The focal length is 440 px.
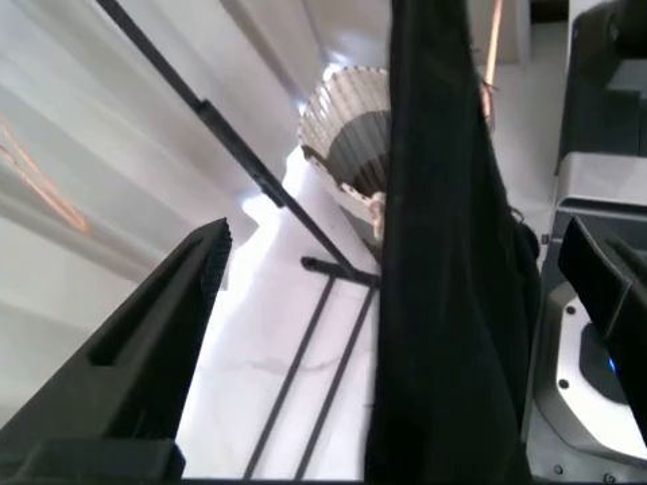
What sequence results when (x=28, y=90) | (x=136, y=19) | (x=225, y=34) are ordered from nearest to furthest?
(x=28, y=90)
(x=136, y=19)
(x=225, y=34)

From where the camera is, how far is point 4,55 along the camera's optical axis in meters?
0.908

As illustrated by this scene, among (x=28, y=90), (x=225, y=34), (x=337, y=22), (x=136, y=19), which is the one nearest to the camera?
(x=28, y=90)

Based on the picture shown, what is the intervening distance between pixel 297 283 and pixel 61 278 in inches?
24.78

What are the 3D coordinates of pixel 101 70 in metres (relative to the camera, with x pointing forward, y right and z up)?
(1.057, -0.511, 0.399)

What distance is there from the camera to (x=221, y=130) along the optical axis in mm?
781

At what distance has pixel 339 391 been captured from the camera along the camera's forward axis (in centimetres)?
118.2

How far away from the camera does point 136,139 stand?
1153 mm

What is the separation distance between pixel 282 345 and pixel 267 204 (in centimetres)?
53.2

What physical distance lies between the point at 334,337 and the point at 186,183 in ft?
2.022

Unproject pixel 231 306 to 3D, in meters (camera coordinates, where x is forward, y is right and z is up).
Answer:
(1.461, -0.297, -0.210)

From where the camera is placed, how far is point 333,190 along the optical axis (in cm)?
96.6

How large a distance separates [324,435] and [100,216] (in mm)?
790

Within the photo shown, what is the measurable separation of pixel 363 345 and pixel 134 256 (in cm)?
66.5

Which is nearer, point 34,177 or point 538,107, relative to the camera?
point 34,177

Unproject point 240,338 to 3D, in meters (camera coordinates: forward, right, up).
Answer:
(1.391, -0.254, -0.302)

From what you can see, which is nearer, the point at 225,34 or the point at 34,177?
the point at 34,177

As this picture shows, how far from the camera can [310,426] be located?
3.849ft

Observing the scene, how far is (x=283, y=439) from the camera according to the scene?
46.52 inches

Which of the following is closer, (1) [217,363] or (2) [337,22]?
(1) [217,363]

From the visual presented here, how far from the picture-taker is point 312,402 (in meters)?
1.202

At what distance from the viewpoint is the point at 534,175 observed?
1259 millimetres

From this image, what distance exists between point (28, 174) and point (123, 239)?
26.4 centimetres
